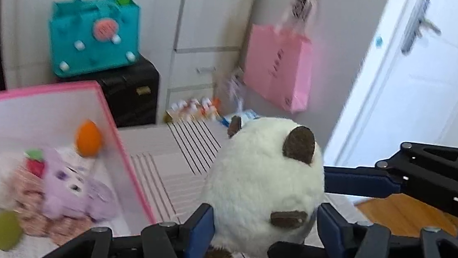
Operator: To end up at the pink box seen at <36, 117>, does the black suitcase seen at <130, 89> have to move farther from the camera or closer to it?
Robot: Closer.
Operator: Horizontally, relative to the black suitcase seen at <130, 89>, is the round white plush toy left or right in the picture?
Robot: Right.
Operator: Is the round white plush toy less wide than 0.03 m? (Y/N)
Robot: N.
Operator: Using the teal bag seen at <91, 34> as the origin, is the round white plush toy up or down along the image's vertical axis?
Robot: Down.
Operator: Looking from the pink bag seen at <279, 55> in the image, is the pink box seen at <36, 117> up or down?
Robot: Down.
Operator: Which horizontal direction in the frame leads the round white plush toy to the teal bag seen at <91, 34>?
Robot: Left.
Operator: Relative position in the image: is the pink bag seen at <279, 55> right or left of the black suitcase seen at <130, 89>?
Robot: Right.
